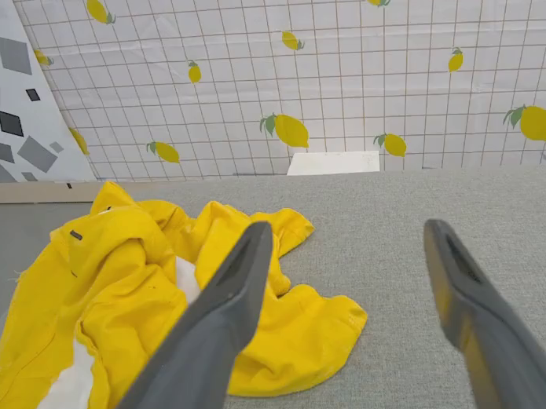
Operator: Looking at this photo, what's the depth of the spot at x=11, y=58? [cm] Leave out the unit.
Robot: 99.2
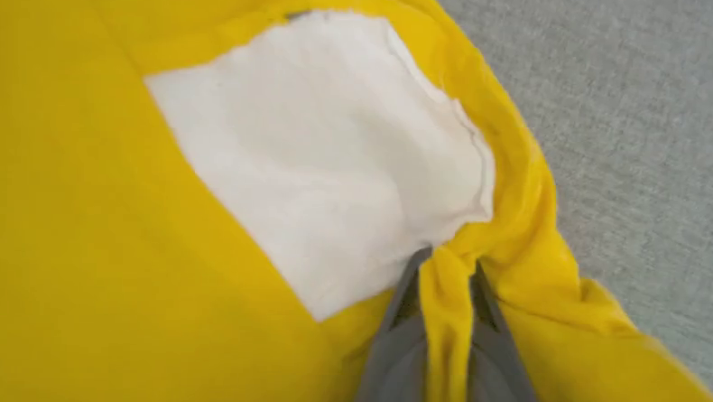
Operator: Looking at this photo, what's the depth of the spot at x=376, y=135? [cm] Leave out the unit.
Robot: 10.4
